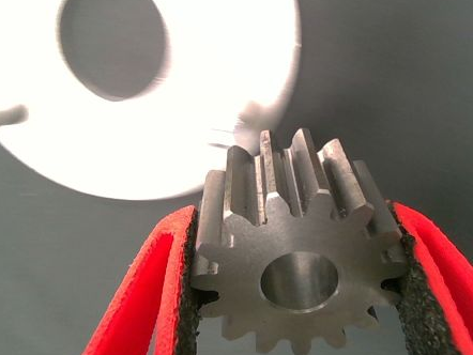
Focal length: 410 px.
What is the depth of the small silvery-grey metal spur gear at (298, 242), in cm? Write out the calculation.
Physical span ≈ 3.9 cm
Edges: (198, 232), (402, 253)
Span in the image = √((402 - 198)² + (253 - 232)²) = 205 px
Distance from the camera = focal length · physical span / span in the image = 410 · 3.9 / 205 = 7.8 cm
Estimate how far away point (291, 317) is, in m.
0.083
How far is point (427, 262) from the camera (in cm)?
7.3
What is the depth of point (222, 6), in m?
0.146
